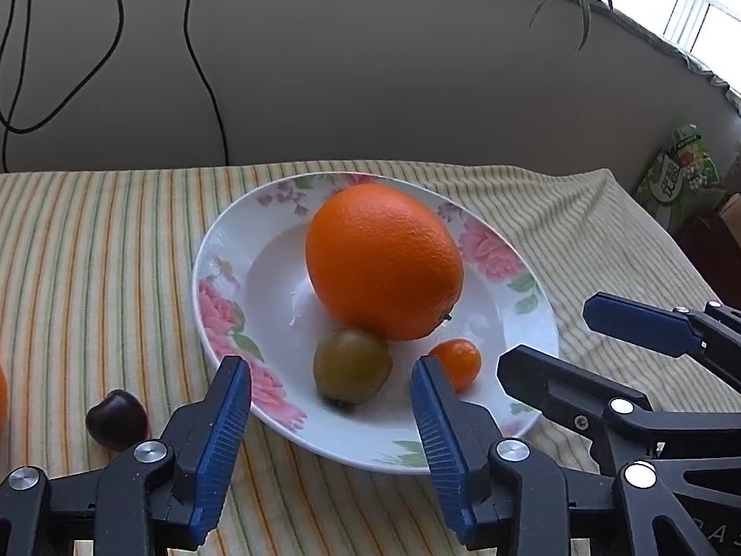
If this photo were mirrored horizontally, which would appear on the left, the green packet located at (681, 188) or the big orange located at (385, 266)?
The green packet
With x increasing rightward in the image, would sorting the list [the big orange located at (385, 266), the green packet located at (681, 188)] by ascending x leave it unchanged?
Yes
